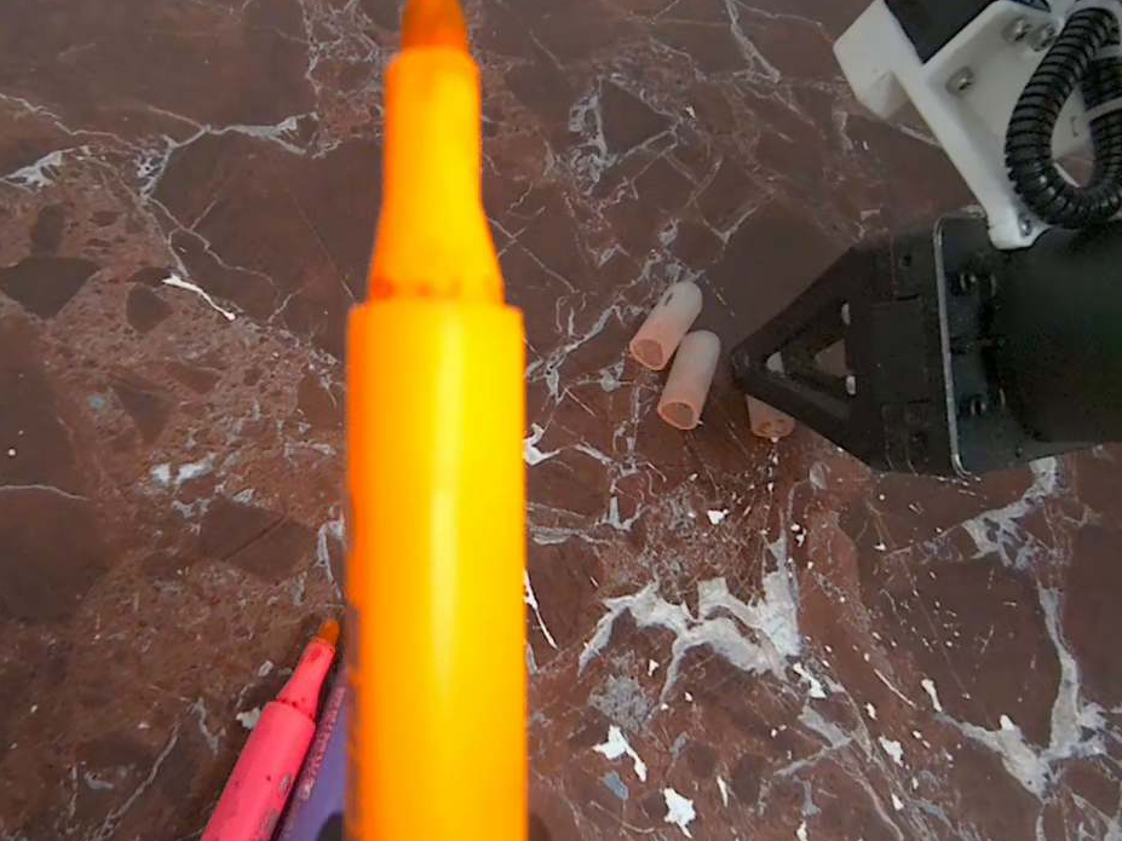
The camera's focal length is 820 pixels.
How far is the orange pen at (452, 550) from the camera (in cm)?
6.6
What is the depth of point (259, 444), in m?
0.260
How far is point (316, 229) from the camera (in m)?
0.308
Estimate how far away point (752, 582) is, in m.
0.284
